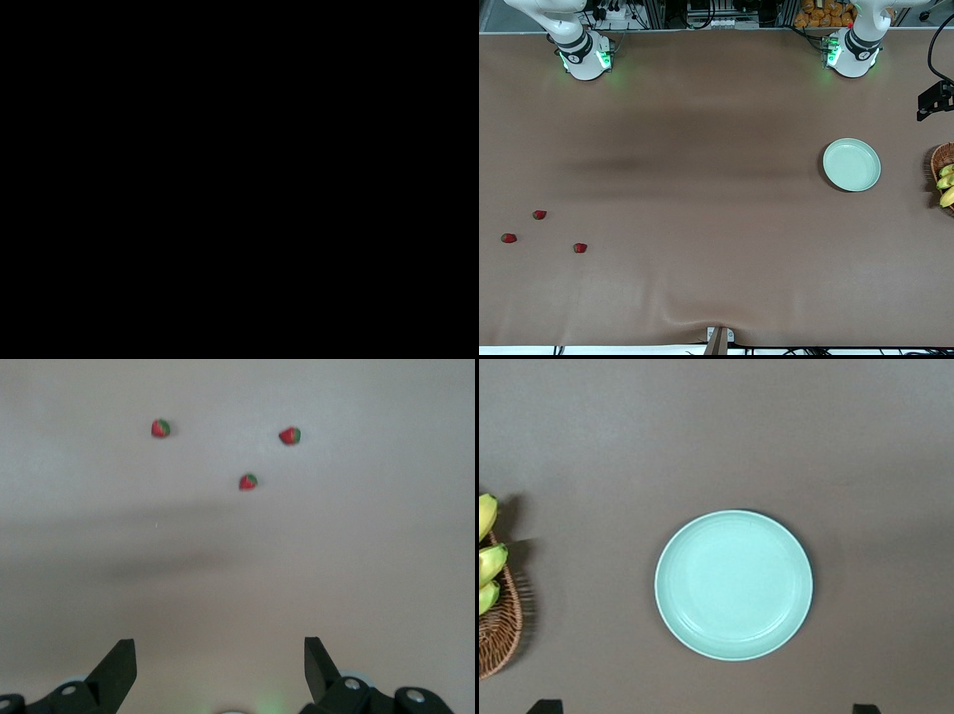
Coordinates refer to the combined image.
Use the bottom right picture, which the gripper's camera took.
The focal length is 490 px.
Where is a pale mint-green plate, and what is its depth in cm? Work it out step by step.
Location: (732, 584)
Opposite edges: (655, 585), (813, 585)
Apparent size = 813 - 655 = 158 px
Actual size ~ 20.2 cm
Distance from the camera = focal length * actual size / apparent size = 490 * 20.2 / 158 = 62.6 cm
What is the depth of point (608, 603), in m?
0.647
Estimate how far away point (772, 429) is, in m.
0.599
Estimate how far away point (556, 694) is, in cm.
67.5
